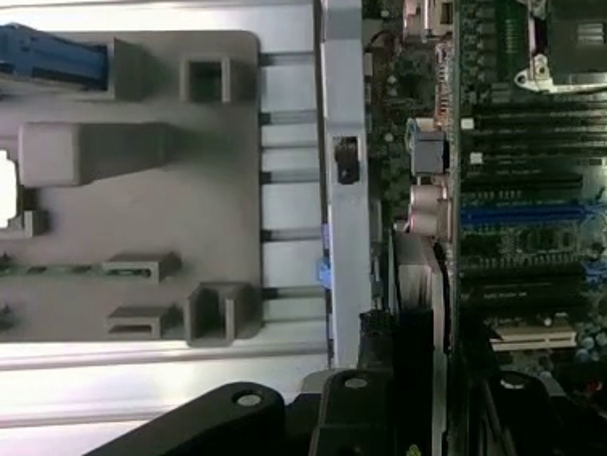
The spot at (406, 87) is 1.8 cm above the tabletop.
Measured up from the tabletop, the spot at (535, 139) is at 1.7 cm.
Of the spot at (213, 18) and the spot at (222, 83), the spot at (222, 83) is higher.
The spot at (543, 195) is 1.6 cm above the tabletop.
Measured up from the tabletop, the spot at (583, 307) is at 1.6 cm.
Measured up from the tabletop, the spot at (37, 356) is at 0.0 cm.
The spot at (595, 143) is 1.6 cm above the tabletop.
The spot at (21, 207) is 1.7 cm above the tabletop.
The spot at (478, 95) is 1.6 cm above the tabletop.
